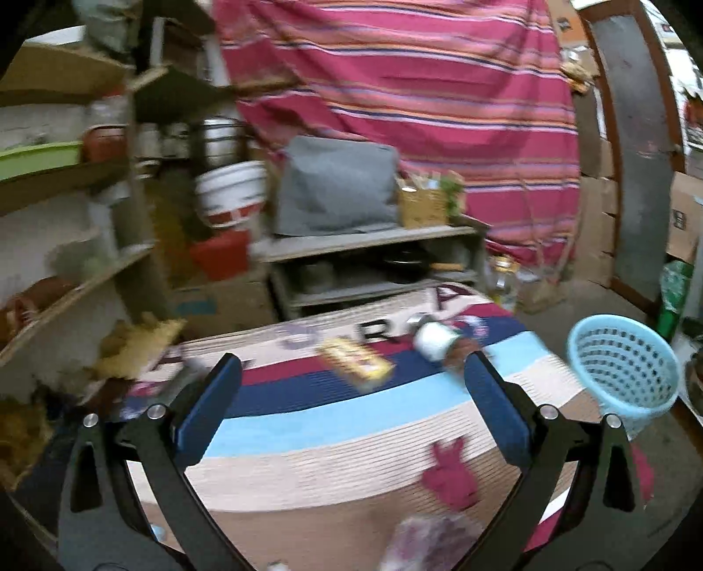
What is the true 3D distance from the point at (283, 424) to the point at (524, 177)?
Answer: approx. 154.8 cm
quick check: the table @ (330, 444) or the striped curtain @ (418, 88) closer to cam?
Answer: the table
What's the depth to the plastic bottle @ (444, 345)?
Answer: approx. 34.5 cm
